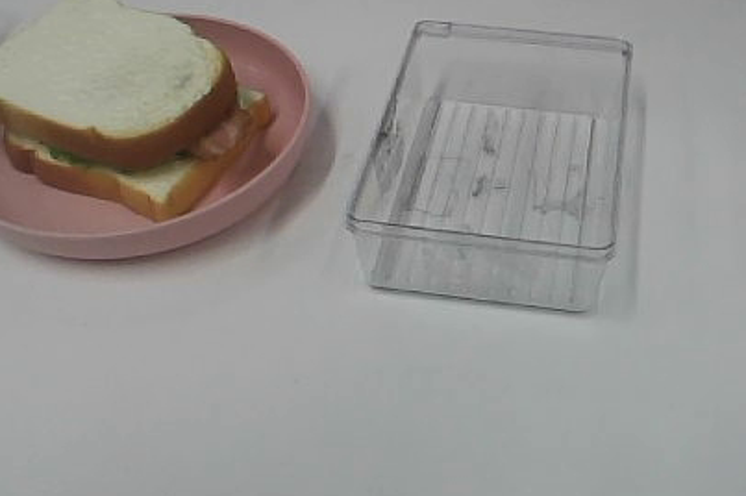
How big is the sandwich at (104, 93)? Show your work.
Actual span ≈ 14.7 cm
Edge pixels: (33, 22), (205, 194)
Span in the image = √((205 - 33)² + (194 - 22)²) = 243 px
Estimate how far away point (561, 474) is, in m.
0.411
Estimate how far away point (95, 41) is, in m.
0.531
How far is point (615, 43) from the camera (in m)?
0.548
